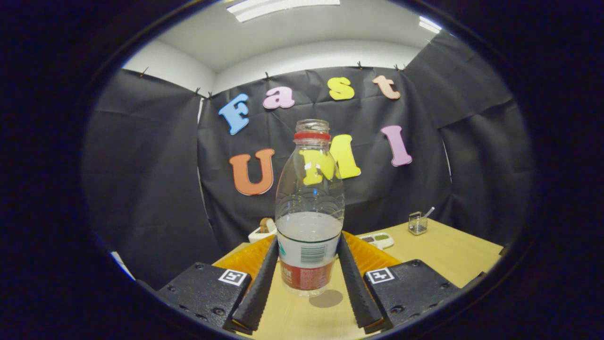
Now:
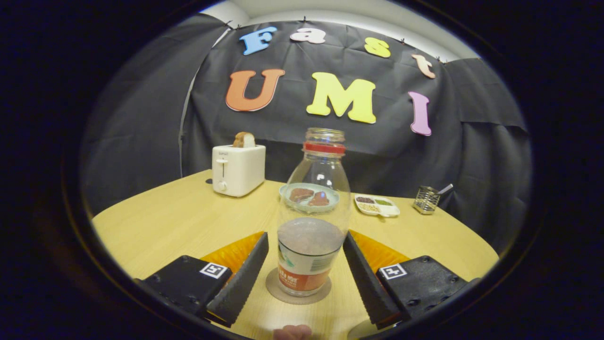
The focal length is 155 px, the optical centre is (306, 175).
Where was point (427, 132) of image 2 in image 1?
[408, 160]
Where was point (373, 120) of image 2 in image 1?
[358, 172]
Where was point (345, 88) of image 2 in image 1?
[327, 151]
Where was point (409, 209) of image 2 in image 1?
[404, 234]
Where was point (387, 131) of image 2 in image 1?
[373, 176]
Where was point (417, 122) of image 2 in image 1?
[396, 155]
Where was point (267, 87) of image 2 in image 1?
[265, 169]
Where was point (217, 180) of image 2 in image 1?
hidden
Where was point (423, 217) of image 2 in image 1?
[417, 237]
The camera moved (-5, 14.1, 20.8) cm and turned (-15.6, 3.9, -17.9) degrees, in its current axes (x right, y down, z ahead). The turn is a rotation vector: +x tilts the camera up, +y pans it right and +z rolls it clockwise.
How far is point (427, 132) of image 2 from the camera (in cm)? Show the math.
Match in image 1: (408, 160)
Lens distortion: too large to triangulate
Depth by eye ≈ 66.6 cm
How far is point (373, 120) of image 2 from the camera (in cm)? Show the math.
Match in image 1: (358, 172)
Lens distortion: too large to triangulate
Depth by eye ≈ 66.9 cm
